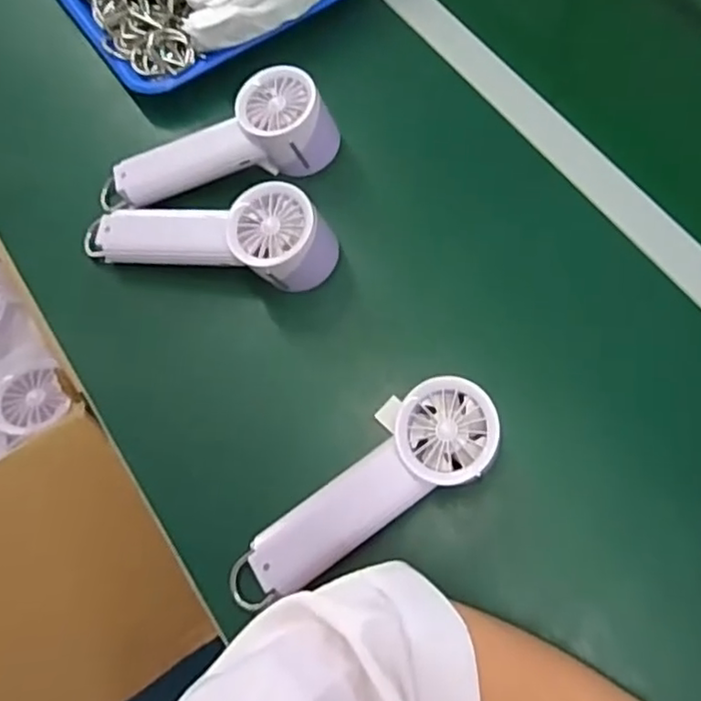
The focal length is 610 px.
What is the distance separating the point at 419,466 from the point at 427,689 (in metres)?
0.111

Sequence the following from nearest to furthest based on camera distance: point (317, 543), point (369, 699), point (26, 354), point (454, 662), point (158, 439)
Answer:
point (369, 699) < point (454, 662) < point (317, 543) < point (158, 439) < point (26, 354)

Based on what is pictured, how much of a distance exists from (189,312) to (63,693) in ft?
0.904

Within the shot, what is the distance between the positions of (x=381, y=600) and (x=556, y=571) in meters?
0.136

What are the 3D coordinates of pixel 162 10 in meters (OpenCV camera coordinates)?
(-0.161, -0.300, 0.541)

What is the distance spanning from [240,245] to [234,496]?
0.570 feet

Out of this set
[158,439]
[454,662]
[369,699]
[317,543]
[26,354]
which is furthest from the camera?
[26,354]

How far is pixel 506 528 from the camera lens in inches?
16.29

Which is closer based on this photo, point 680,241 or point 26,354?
point 680,241

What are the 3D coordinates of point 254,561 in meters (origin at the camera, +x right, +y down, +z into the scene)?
(-0.053, 0.124, 0.405)

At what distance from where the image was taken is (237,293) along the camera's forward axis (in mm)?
502

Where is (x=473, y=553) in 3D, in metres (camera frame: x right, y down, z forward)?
(0.084, 0.131, 0.413)

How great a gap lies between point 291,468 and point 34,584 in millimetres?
194

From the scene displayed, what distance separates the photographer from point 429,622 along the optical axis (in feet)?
1.101

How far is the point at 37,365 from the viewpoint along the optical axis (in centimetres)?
56.5

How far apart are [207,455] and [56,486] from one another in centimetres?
10.9

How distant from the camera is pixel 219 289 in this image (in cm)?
50.4

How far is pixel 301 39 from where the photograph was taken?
0.563m

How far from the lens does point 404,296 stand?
474mm

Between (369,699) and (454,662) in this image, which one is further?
(454,662)

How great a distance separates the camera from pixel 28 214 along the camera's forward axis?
569 mm

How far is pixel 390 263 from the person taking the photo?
1.577ft

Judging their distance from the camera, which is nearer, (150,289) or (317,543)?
(317,543)
